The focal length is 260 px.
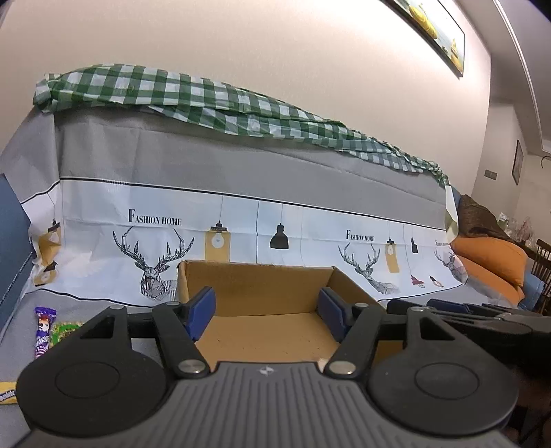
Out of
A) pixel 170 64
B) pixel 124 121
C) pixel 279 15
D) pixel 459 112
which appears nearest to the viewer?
pixel 124 121

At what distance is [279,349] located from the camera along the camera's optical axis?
367 millimetres

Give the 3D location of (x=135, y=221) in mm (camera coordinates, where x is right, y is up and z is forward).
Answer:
(-291, 21, 511)

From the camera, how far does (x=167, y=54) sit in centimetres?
57.1

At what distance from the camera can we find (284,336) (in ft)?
1.31

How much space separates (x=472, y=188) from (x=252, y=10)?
2.05 metres

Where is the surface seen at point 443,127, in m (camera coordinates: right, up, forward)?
(1.031, 0.610, 1.163)

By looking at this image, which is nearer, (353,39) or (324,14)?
(324,14)

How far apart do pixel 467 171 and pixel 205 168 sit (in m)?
1.88

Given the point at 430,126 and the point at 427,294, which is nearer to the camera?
the point at 427,294

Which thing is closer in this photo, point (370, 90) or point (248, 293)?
point (248, 293)

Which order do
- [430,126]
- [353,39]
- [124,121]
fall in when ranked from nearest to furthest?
1. [124,121]
2. [353,39]
3. [430,126]

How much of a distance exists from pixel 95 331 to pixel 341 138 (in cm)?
78.0

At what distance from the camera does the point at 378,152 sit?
822 mm

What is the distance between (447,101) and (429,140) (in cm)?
36.3

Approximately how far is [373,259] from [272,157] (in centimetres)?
47.6

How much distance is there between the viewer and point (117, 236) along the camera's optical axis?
19.20 inches

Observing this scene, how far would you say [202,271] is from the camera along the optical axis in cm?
35.9

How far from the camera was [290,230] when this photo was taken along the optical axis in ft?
2.28

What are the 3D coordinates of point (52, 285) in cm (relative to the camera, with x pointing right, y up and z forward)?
(-38.7, -9.8, 33.1)

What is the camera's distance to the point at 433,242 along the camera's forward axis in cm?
102.3

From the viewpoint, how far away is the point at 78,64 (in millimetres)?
462

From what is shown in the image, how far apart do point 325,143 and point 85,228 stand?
655mm
